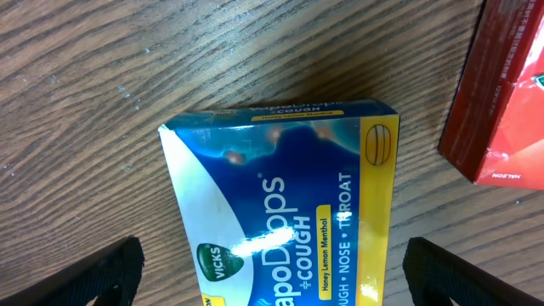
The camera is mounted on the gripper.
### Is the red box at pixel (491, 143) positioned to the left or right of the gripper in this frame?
right

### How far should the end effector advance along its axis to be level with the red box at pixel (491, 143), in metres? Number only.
0.011

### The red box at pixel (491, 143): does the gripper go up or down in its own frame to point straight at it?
up

